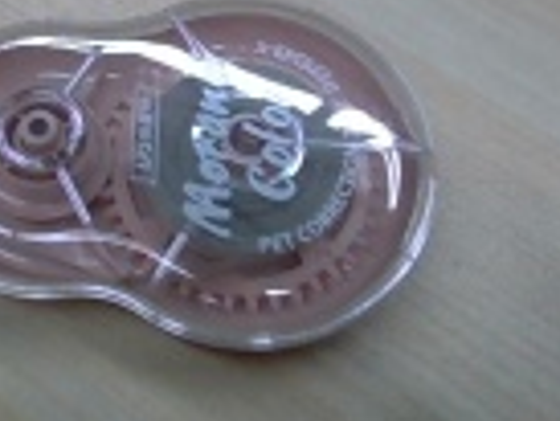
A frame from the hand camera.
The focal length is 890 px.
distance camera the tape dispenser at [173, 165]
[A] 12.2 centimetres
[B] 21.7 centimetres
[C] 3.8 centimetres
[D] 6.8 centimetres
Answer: A
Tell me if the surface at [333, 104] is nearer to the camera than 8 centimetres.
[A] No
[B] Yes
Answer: A
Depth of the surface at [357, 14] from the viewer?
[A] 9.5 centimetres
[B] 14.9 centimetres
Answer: B
